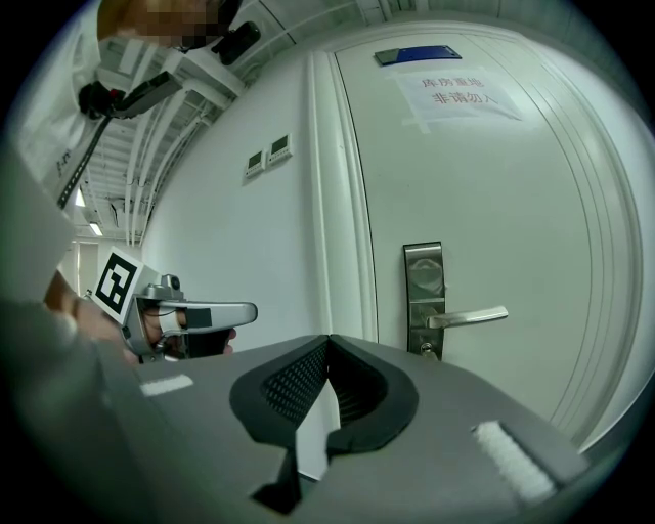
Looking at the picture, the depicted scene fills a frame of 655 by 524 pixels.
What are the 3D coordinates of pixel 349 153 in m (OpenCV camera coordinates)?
(0.046, -0.244, 0.309)

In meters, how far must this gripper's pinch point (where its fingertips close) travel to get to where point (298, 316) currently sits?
0.276

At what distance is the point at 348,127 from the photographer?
30.9 cm

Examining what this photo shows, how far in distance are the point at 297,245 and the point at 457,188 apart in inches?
14.16

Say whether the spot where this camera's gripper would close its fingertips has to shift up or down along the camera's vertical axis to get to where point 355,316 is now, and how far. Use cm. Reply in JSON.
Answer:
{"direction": "down", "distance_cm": 6.0}

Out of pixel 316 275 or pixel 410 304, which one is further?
pixel 316 275

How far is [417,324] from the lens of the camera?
251 mm

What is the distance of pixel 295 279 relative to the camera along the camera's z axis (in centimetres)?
36.6

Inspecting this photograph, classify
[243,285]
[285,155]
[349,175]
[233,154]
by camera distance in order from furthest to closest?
[233,154] → [243,285] → [285,155] → [349,175]

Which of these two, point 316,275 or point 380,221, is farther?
point 316,275

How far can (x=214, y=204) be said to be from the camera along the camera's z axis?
0.565 meters

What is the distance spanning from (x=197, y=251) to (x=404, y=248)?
88.3 cm

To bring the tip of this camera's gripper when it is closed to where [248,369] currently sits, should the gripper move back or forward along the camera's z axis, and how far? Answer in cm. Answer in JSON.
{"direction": "back", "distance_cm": 5.0}

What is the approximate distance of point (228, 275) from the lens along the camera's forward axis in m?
0.493

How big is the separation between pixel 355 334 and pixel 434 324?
0.493ft

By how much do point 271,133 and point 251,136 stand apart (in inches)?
5.35

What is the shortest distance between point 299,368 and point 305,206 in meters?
0.345

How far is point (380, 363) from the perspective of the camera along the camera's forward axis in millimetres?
67

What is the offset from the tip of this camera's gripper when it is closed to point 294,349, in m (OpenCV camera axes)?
(-0.013, -0.002, -0.027)

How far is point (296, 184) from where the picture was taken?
37.1cm

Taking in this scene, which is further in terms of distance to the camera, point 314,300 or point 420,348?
point 314,300

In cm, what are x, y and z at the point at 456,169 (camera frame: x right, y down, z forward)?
(24.5, -17.5, 22.1)

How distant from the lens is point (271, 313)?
0.399m

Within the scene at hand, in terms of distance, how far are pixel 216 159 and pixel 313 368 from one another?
38.00 inches

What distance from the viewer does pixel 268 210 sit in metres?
0.411

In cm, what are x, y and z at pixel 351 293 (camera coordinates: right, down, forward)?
(4.4, 6.5, 30.0)

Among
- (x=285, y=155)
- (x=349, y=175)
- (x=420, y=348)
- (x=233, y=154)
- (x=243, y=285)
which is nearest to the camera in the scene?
(x=420, y=348)
